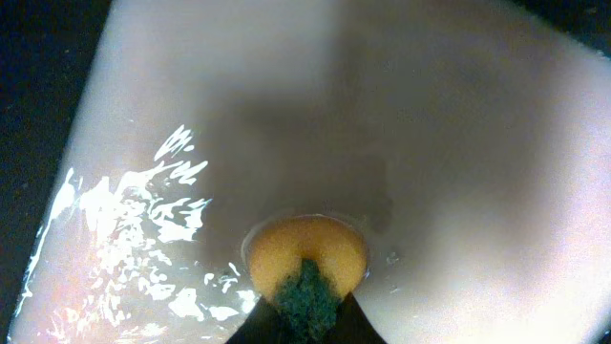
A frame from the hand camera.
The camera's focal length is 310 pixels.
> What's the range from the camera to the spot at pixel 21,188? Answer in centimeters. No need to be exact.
7
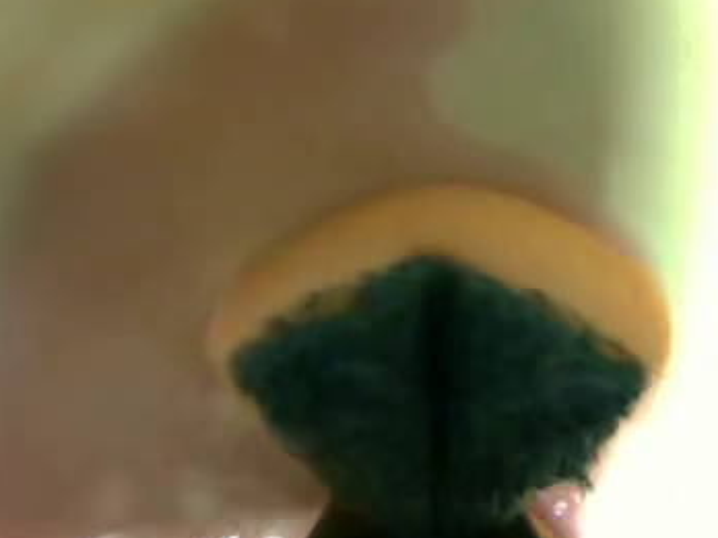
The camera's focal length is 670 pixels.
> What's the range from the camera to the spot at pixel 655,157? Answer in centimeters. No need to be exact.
10
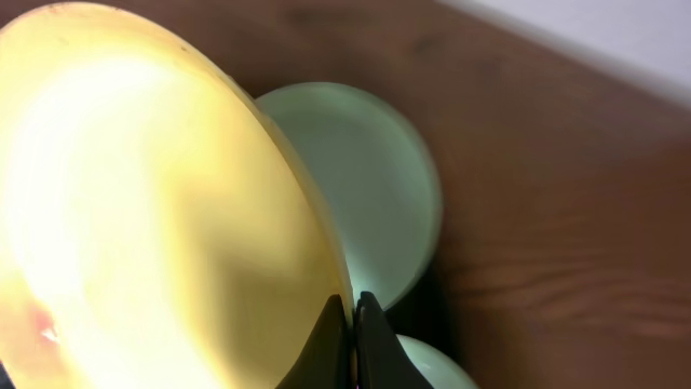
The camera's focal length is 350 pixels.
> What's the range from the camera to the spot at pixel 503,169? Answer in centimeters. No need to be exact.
37
